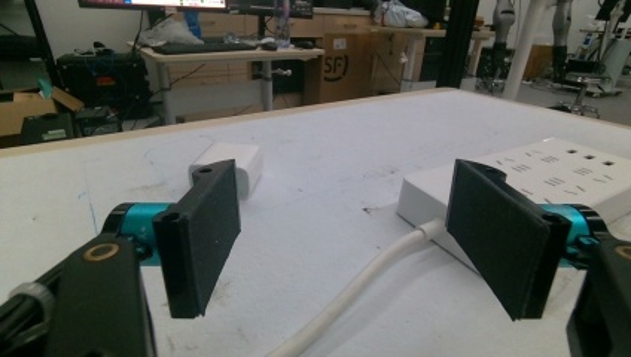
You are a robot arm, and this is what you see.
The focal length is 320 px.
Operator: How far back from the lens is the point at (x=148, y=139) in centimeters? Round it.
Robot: About 36 centimetres.
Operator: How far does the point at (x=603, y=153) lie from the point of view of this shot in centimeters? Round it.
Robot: About 29 centimetres.
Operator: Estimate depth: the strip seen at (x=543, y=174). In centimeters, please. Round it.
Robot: About 25 centimetres.
